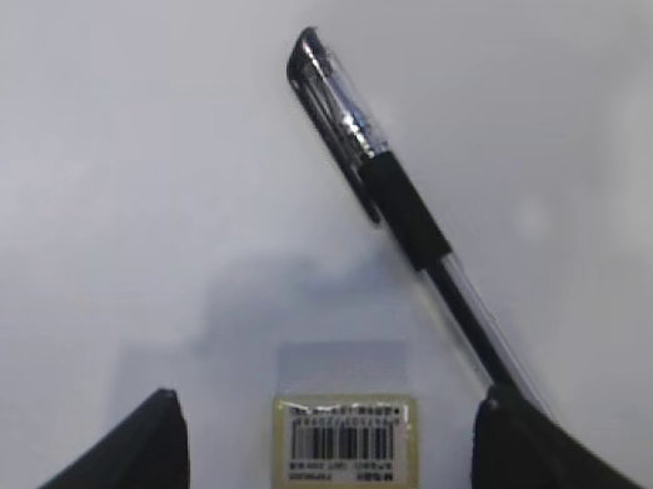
**What offset, measured in the gripper's frame, separates the fingertips from the black pen at (357, 143)?**
9 mm to the right, 40 mm up, 55 mm forward.

